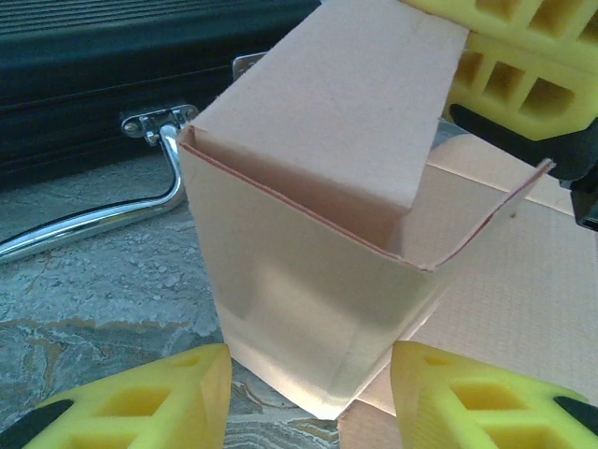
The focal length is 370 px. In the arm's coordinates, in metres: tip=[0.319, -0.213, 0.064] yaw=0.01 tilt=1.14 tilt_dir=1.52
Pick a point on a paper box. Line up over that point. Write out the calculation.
Paper box: at (304, 163)
Going straight down, the gripper lands at: (308, 363)
Offset right in the picture ≈ -0.008 m
Offset up in the picture ≈ 0.014 m
Picture right, in the arm's axes = (cos(yaw), sin(yaw)) = (cos(0.01), sin(0.01)) = (1.000, 0.010)
Picture up, in the arm's axes = (-sin(yaw), cos(yaw)) = (-0.010, 1.000)
Move = offset right × picture right + offset up × picture up = -0.008 × (1.000, 0.010) + 0.014 × (-0.010, 1.000) = (-0.008, 0.014) m
Goal = tip + move = (0.319, -0.213) + (-0.008, 0.014) = (0.311, -0.199) m
Length of the move = √((-0.008)² + 0.014²) = 0.016 m
Lined up before the move (within 0.02 m)? 0.016 < 0.02, so yes
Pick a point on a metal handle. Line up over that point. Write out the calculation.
Metal handle: at (86, 224)
Going straight down, the gripper lands at: (308, 363)
Offset right in the picture ≈ -0.092 m
Offset up in the picture ≈ 0.068 m
Picture right, in the arm's axes = (cos(yaw), sin(yaw)) = (cos(0.01), sin(0.01)) = (1.000, 0.010)
Picture up, in the arm's axes = (-sin(yaw), cos(yaw)) = (-0.010, 1.000)
Move = offset right × picture right + offset up × picture up = -0.092 × (1.000, 0.010) + 0.068 × (-0.010, 1.000) = (-0.093, 0.067) m
Goal = tip + move = (0.319, -0.213) + (-0.093, 0.067) = (0.226, -0.146) m
Length of the move = √((-0.093)² + 0.067²) = 0.115 m
Lined up before the move (within 0.02 m)? 0.115 ≥ 0.02, so no
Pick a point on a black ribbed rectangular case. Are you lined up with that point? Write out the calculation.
Black ribbed rectangular case: at (86, 63)
Going straight down, the gripper lands at: (308, 363)
Offset right in the picture ≈ -0.091 m
Offset up in the picture ≈ 0.109 m
Picture right, in the arm's axes = (cos(yaw), sin(yaw)) = (cos(0.01), sin(0.01)) = (1.000, 0.010)
Picture up, in the arm's axes = (-sin(yaw), cos(yaw)) = (-0.010, 1.000)
Move = offset right × picture right + offset up × picture up = -0.091 × (1.000, 0.010) + 0.109 × (-0.010, 1.000) = (-0.092, 0.108) m
Goal = tip + move = (0.319, -0.213) + (-0.092, 0.108) = (0.227, -0.105) m
Length of the move = √((-0.092)² + 0.108²) = 0.142 m
Lined up (within 0.02 m)? 0.142 ≥ 0.02, so no
